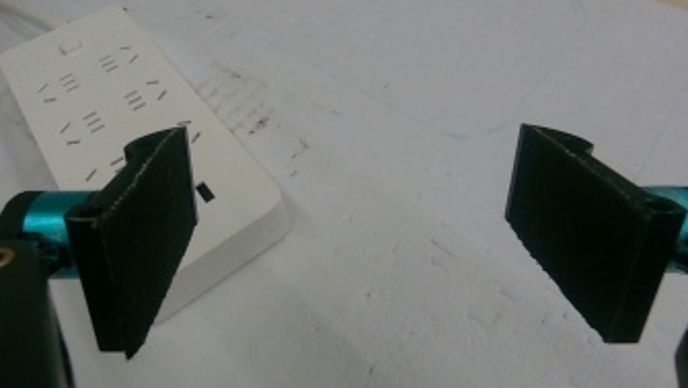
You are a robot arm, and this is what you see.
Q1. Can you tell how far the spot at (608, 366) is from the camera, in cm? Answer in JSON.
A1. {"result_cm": 19.4}

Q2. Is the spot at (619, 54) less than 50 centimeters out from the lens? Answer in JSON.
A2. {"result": true}

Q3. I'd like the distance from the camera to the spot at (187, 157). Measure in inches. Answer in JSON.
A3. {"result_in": 4.6}

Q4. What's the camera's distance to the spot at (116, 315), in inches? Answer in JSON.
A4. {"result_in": 2.9}

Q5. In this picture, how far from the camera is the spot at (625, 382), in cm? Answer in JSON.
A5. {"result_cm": 19.1}

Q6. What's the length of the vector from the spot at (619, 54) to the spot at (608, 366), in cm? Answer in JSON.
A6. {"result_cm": 20.4}

